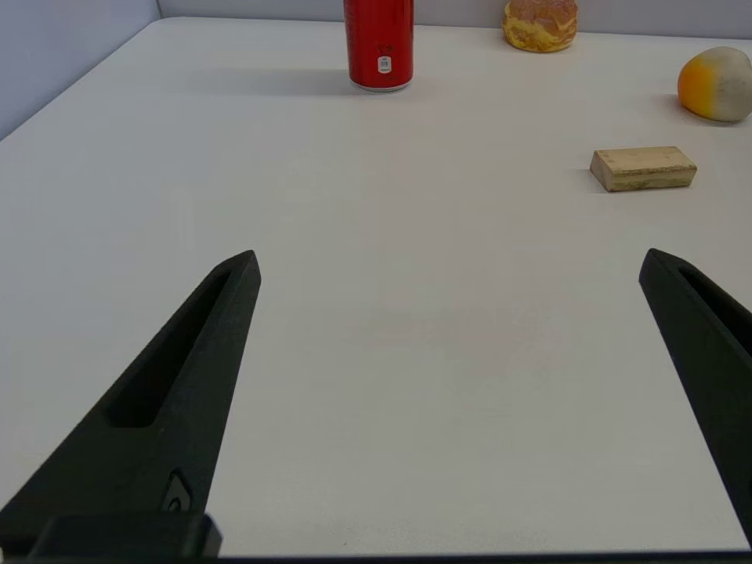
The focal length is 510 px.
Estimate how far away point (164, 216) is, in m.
0.304
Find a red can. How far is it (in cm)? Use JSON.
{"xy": [378, 42], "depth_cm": 41.0}
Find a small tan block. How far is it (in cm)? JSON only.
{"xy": [643, 168], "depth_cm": 33.1}
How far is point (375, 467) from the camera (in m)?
0.190
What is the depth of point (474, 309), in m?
0.253
